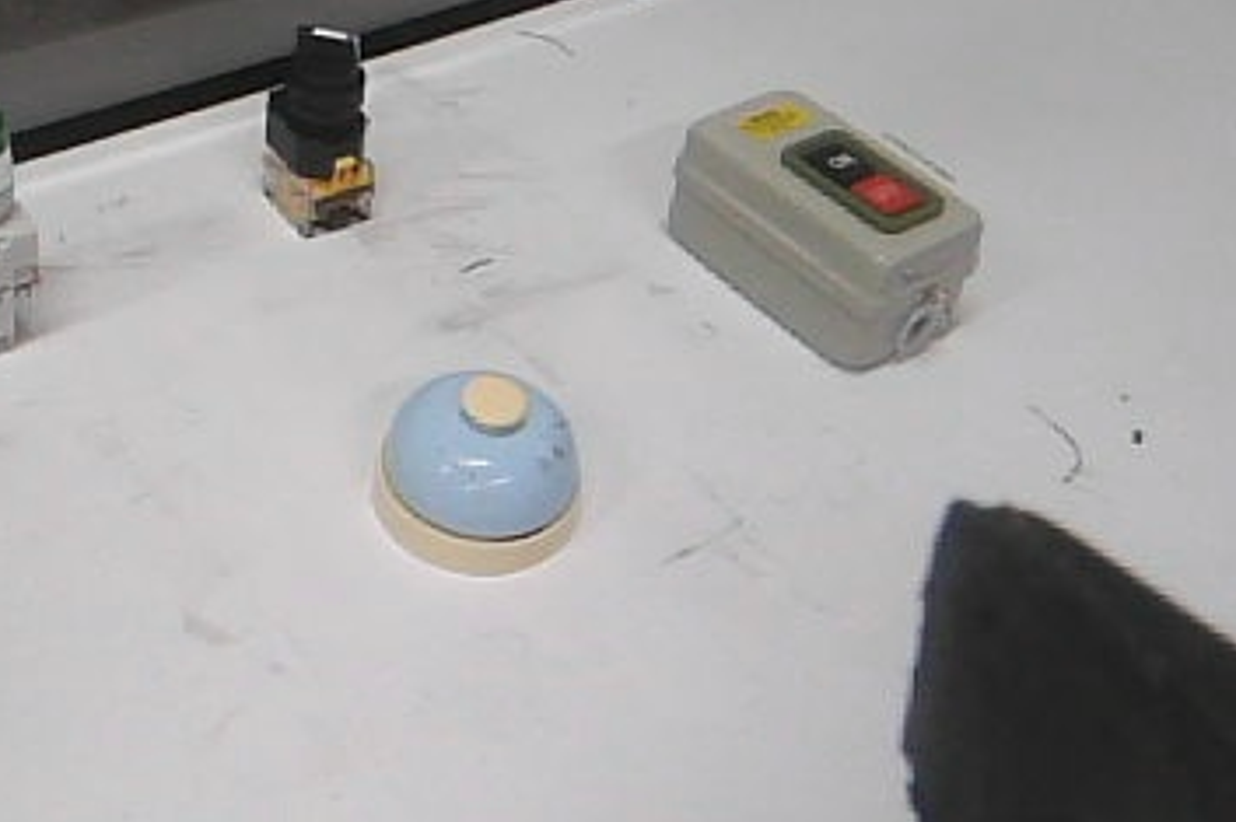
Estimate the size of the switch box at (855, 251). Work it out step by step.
Actual span ≈ 11.3 cm
Edge pixels: (687, 133), (953, 320)
Apparent span = sqrt((953 - 687)^2 + (320 - 133)^2) = 325 px
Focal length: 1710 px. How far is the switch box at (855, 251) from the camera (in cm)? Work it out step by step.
Distance from the camera = focal length * actual span / apparent span = 1710 * 11.3 / 325 = 59.5 cm
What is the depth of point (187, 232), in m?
0.62
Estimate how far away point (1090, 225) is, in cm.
67.9
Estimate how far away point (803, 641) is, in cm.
49.8
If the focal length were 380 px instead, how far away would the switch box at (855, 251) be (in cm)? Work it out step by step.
Distance from the camera = focal length * actual span / apparent span = 380 * 11.3 / 325 = 13.2 cm
